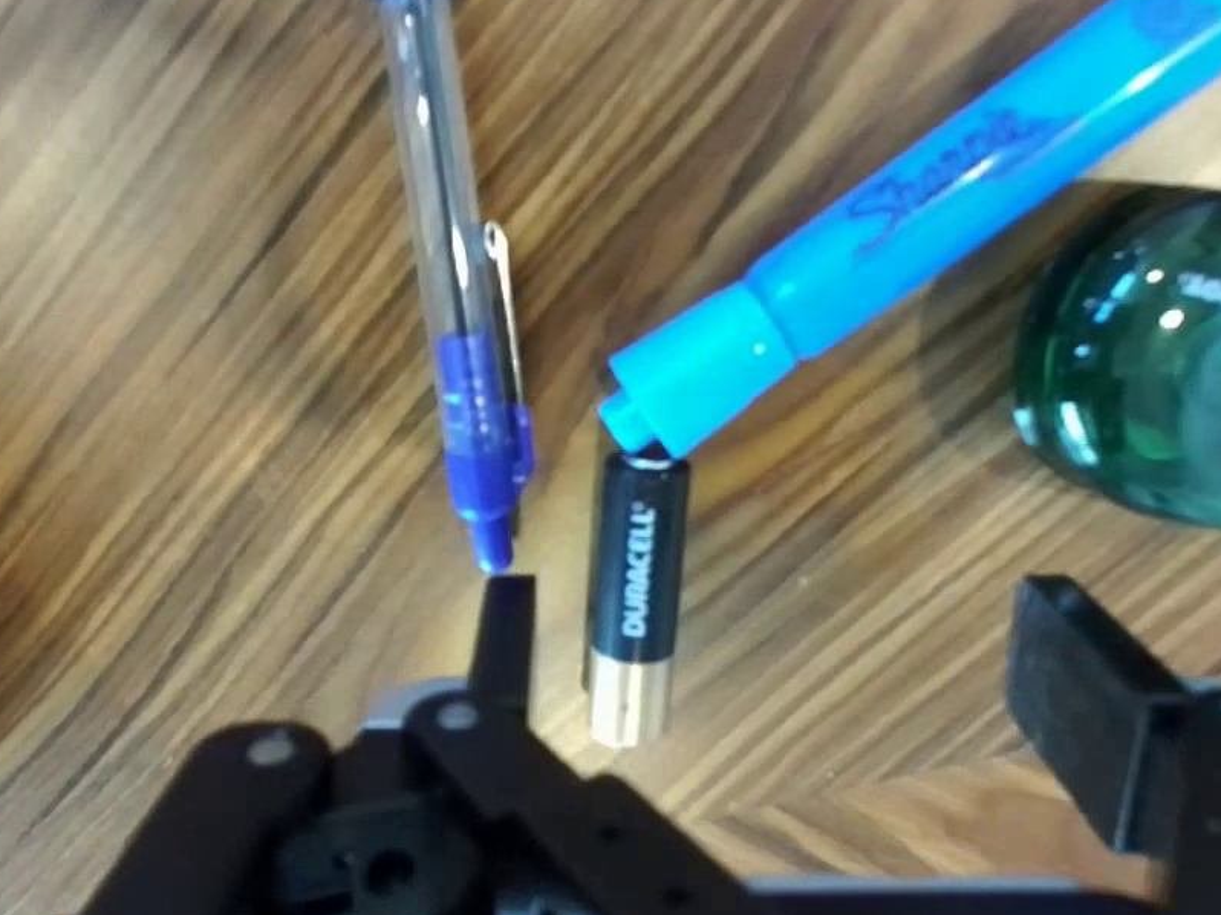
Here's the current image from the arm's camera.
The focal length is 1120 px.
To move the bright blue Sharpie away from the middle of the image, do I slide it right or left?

right

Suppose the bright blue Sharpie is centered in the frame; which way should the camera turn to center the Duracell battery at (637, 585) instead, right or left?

left

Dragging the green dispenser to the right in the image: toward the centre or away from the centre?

away from the centre

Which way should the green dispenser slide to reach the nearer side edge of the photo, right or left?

right

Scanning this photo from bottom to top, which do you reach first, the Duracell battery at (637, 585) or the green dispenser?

the Duracell battery

